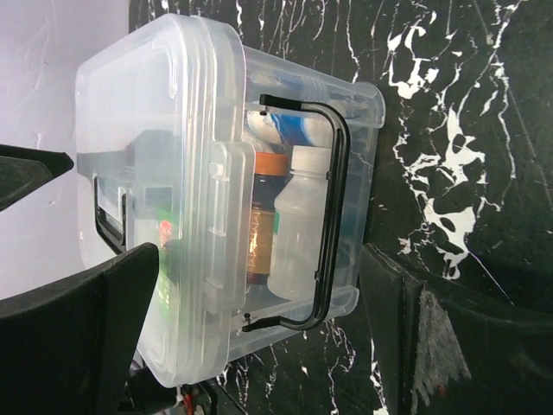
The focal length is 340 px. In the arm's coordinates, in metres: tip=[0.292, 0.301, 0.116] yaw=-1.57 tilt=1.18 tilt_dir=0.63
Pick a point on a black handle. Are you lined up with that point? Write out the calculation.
Black handle: at (337, 175)
Where the gripper would land if lowered vertically: (258, 248)
Gap right in the picture ≈ 0.012 m
Gap up in the picture ≈ 0.034 m
Picture right, in the arm's axes = (cos(yaw), sin(yaw)) = (cos(-1.57), sin(-1.57)) = (0.001, -1.000)
Picture up, in the arm's axes = (-sin(yaw), cos(yaw)) = (1.000, 0.001)
Move = gap right × picture right + gap up × picture up = 0.012 × (0.001, -1.000) + 0.034 × (1.000, 0.001) = (0.034, -0.012) m
Goal = tip + move = (0.292, 0.301) + (0.034, -0.012) = (0.326, 0.289) m
Length of the move = √(0.034² + (-0.012)²) = 0.036 m
Lined up (within 0.02 m)? 0.036 ≥ 0.02, so no
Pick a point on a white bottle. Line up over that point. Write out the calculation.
White bottle: at (308, 157)
Where the gripper would land if lowered vertically: (258, 248)
Gap right in the picture ≈ -0.019 m, after correcting for the viewing angle (in raw pixels, the point is right of the landing spot)
Gap up in the picture ≈ 0.045 m
Picture right, in the arm's axes = (cos(yaw), sin(yaw)) = (cos(-1.57), sin(-1.57)) = (0.001, -1.000)
Picture up, in the arm's axes = (-sin(yaw), cos(yaw)) = (1.000, 0.001)
Move = gap right × picture right + gap up × picture up = -0.019 × (0.001, -1.000) + 0.045 × (1.000, 0.001) = (0.045, 0.019) m
Goal = tip + move = (0.292, 0.301) + (0.045, 0.019) = (0.337, 0.320) m
Length of the move = √(0.045² + 0.019²) = 0.049 m
Lined up to begin with (within 0.02 m)? 0.049 ≥ 0.02, so no
